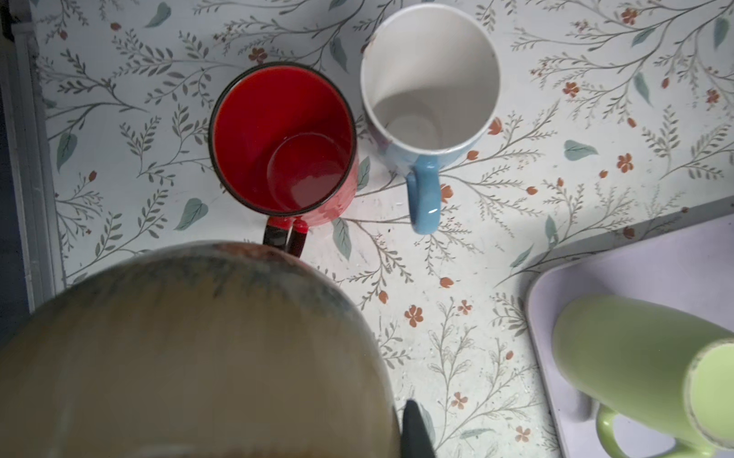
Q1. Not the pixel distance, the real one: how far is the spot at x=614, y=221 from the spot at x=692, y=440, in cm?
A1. 16.8

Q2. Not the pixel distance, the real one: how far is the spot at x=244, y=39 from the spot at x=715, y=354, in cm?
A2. 39.8

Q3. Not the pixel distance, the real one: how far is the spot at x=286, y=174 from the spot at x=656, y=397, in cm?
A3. 29.3

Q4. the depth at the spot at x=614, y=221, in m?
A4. 0.266

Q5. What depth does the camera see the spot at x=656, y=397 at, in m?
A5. 0.163

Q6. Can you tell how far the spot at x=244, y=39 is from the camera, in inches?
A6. 11.4

